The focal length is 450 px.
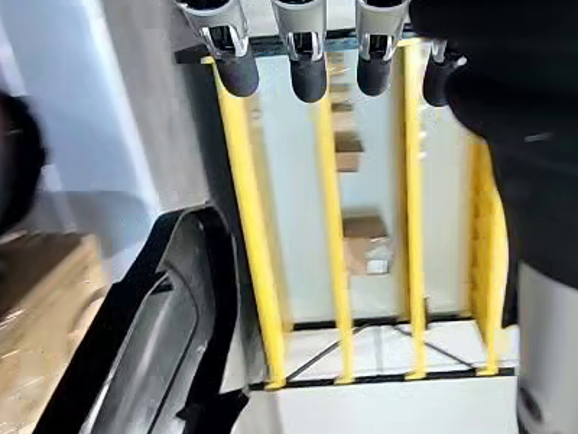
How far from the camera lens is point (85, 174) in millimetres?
398

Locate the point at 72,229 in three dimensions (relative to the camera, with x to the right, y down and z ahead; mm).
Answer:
(-188, 10, 421)

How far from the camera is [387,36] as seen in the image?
157 millimetres

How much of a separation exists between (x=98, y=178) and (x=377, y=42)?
30.8cm

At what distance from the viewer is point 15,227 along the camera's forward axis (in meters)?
0.36

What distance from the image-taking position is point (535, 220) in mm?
61

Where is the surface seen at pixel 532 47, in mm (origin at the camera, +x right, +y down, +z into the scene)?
(29, -20, 50)

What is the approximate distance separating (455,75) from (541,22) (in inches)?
0.72

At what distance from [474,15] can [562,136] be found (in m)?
0.02

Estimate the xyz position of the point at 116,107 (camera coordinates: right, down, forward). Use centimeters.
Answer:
(-13.7, -8.8, 37.5)

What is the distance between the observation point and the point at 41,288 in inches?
13.13

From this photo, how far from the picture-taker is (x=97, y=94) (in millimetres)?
369

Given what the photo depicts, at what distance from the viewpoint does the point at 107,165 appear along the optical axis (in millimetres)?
396

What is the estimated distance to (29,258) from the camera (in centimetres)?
35.0

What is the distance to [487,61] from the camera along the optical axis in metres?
0.06
